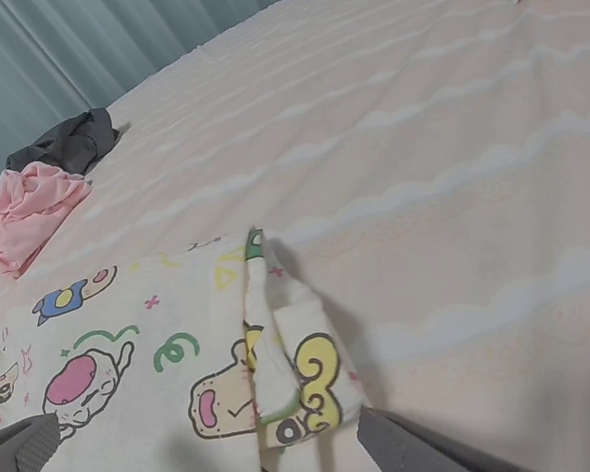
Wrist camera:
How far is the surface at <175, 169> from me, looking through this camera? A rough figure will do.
31cm

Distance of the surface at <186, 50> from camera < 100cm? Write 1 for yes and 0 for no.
0

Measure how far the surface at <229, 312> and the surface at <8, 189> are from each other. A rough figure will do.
44cm

